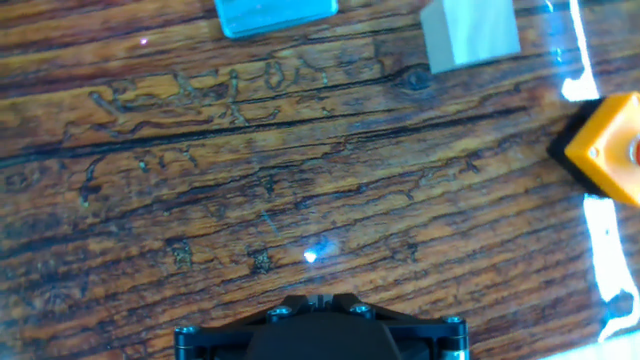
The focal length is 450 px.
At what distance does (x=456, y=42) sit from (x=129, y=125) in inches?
11.84

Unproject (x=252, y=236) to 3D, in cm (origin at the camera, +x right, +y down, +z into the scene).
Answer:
(-7.0, 4.9, 44.5)

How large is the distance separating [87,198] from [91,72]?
0.116 metres

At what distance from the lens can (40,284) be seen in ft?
1.412

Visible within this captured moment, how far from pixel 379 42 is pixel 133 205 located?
0.920 feet

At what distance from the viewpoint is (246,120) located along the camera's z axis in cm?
42.9

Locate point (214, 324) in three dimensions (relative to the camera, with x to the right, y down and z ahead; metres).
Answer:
(-0.109, 0.138, 0.452)

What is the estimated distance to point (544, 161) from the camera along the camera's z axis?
46.4cm

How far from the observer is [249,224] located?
44.3 cm

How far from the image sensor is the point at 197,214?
437mm

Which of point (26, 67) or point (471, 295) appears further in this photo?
point (471, 295)

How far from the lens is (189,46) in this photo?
0.415m

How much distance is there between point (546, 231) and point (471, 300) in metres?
0.106

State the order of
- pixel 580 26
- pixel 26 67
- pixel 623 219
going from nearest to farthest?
1. pixel 26 67
2. pixel 580 26
3. pixel 623 219

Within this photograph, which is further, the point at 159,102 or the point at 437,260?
the point at 437,260

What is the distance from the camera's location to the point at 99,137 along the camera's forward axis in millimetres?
418

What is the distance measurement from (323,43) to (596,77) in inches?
10.96

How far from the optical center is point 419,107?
0.444 metres

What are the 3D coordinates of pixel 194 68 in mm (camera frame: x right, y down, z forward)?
(-120, -109, 419)

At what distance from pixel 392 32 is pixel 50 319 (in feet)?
1.406

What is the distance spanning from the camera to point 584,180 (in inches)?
18.43

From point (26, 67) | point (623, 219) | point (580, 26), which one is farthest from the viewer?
point (623, 219)
